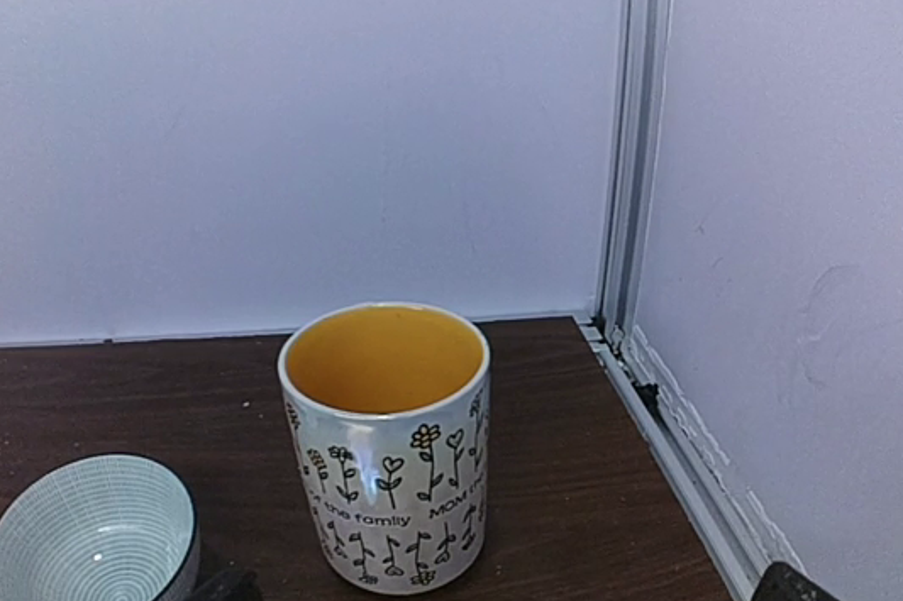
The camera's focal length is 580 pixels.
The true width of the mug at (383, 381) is 7.8 centimeters.
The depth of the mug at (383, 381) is 27.4 centimeters.
